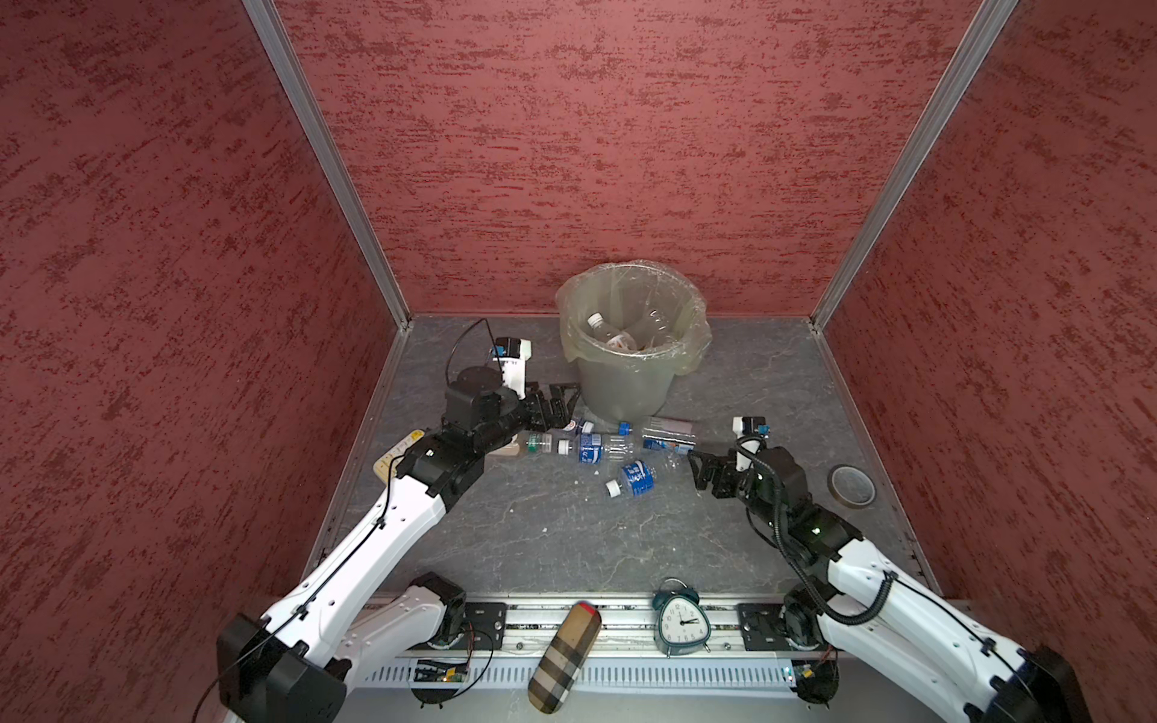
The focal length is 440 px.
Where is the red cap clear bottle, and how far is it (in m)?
(653, 328), 0.965 m
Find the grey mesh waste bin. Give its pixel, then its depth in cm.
(630, 329), 103.0 cm
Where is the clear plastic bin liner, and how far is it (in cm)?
(630, 307), 101.4 cm
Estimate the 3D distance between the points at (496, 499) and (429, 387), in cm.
35.4
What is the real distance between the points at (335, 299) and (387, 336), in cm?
26.1
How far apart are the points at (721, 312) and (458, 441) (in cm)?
92.3
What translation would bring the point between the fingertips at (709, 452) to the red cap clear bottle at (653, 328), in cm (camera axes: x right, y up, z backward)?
-8.9, 24.7, -13.0
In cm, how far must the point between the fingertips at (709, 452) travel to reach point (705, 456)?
10.2
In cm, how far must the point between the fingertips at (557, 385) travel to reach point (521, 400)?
10.8
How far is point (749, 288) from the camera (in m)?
1.189
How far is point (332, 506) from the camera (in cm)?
95.5
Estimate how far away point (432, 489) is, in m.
0.503
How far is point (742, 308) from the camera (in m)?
1.245
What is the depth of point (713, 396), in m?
1.081
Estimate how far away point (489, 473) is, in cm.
94.8
